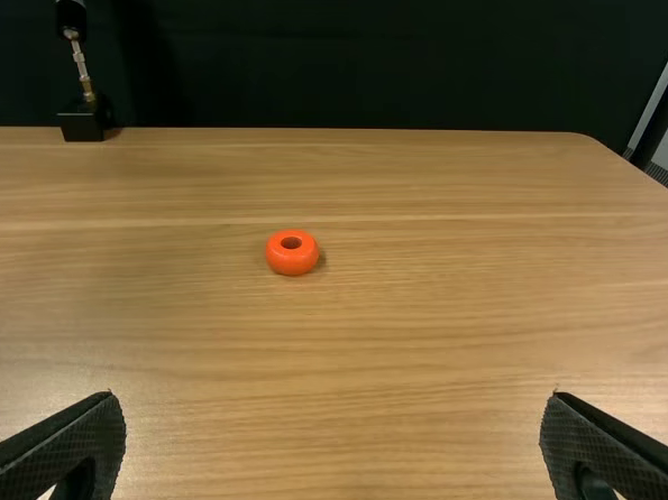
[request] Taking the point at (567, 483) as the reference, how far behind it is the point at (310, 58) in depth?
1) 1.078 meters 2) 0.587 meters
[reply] 2
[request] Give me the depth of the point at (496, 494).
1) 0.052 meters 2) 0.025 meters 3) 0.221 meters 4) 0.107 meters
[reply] 3
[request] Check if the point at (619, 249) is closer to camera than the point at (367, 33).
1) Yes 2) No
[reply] 1
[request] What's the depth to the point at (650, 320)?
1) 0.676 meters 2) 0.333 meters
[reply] 2
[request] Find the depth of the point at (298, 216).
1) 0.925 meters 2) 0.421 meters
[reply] 2
